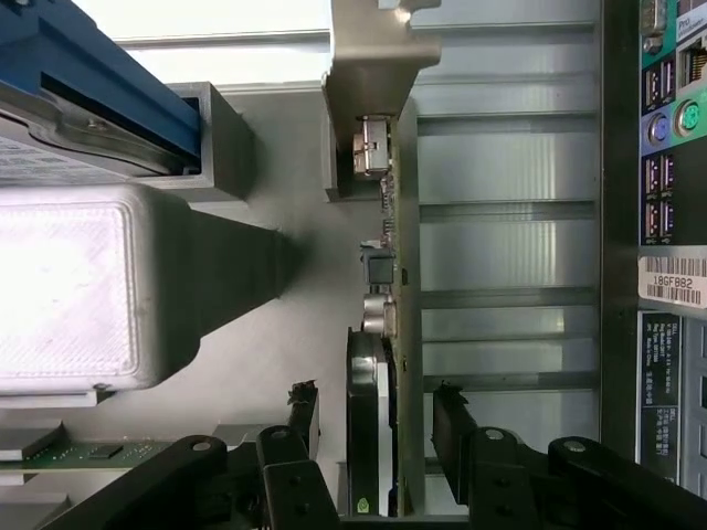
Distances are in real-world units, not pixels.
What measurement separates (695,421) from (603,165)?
11.3cm

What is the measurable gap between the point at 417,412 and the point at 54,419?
6.66 inches

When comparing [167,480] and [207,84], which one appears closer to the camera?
[167,480]

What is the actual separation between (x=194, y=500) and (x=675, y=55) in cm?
20.8

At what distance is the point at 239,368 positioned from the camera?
20.0cm

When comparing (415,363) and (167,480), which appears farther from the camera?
(415,363)

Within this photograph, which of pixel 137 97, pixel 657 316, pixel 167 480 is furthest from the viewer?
pixel 657 316

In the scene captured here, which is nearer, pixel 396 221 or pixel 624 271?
pixel 396 221

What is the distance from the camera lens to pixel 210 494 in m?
0.091

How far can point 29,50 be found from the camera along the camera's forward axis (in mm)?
77

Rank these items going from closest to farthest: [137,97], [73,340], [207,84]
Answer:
[73,340] < [137,97] < [207,84]

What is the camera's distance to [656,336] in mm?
182

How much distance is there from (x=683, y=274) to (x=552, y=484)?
0.110 metres

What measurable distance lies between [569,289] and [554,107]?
83 mm

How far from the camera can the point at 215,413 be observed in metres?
0.201

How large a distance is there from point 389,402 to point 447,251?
3.87 inches

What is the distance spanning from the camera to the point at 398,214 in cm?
11.4

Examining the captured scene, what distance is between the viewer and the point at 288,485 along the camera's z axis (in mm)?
81

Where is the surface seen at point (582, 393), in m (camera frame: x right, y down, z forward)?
(0.107, 0.057, 0.201)

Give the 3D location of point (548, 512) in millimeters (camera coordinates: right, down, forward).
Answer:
(42, 52, 92)

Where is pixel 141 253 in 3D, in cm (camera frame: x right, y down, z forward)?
(-2.8, -0.2, 5.7)

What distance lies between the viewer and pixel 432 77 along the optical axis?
0.644ft

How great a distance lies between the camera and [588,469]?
89 millimetres
